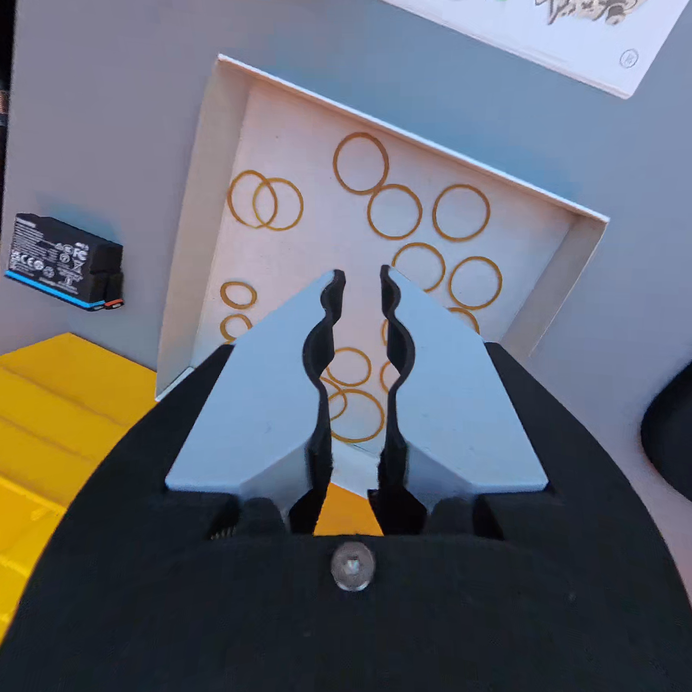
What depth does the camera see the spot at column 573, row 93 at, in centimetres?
about 14.2 cm

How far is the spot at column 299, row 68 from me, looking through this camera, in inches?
about 6.4 in

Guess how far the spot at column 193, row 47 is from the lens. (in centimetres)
about 16.9 cm

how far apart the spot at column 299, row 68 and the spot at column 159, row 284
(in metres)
about 0.150 m

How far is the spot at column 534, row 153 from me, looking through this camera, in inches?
about 6.1 in

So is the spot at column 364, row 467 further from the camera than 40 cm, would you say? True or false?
false

